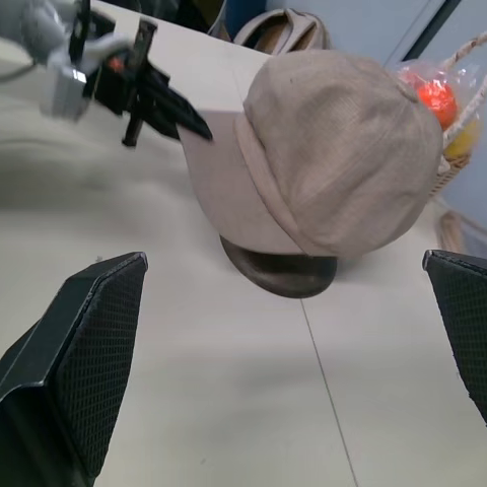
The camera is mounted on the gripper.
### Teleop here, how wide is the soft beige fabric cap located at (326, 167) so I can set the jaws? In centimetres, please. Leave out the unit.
21.4

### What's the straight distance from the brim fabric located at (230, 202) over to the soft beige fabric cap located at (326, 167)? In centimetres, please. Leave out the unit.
9.4

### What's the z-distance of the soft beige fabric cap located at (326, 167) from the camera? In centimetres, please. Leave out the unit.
34.2

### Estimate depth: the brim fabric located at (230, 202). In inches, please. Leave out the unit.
15.0

